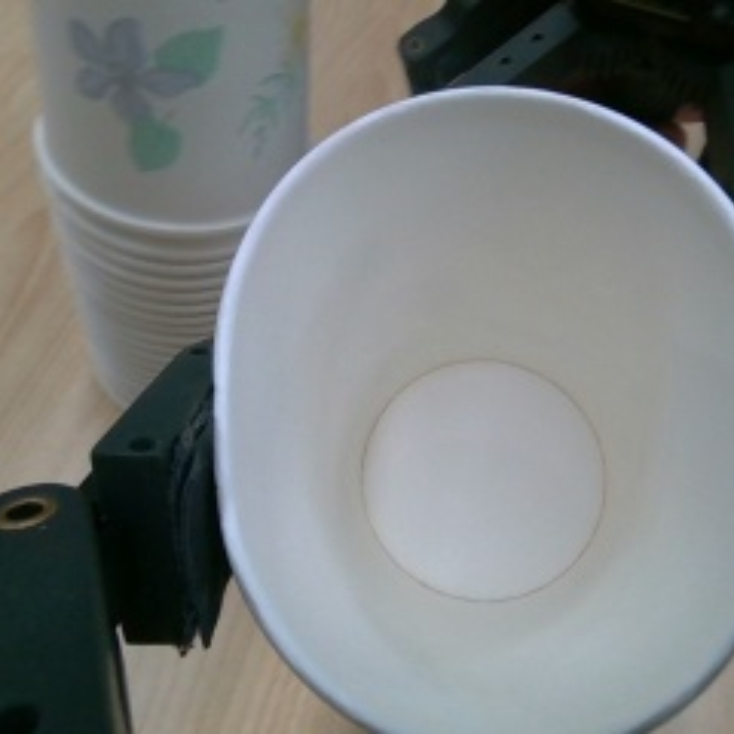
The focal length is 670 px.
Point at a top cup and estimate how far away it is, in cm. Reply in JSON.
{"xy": [172, 74], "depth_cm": 13.7}
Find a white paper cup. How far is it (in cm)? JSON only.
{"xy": [509, 386], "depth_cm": 12.9}
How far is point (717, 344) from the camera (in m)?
0.083
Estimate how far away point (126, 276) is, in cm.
17.8
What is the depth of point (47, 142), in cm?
16.3
